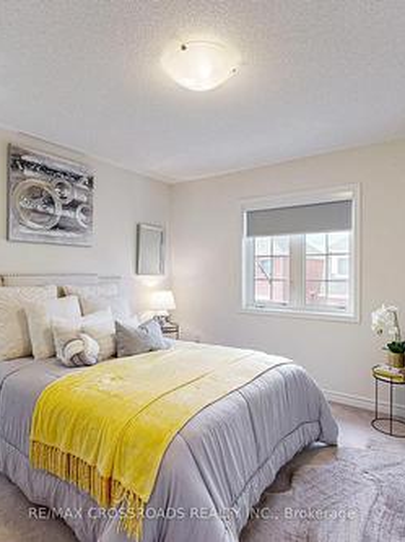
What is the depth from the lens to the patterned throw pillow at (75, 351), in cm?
236.3
